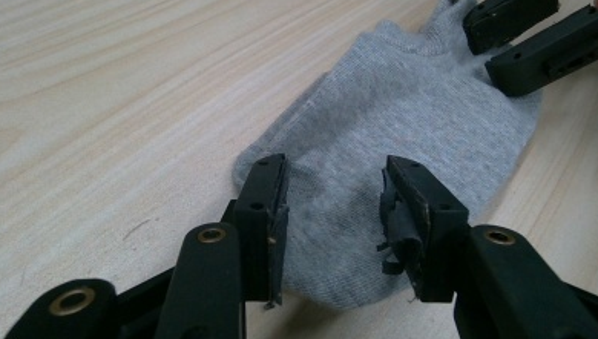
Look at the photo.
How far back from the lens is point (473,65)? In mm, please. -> 161mm.
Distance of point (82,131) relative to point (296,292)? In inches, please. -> 3.9in.
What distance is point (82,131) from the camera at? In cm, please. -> 12.5cm.
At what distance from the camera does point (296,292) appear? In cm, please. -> 9.5cm.
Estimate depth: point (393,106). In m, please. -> 0.125m.
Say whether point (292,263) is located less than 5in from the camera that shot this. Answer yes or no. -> Yes.
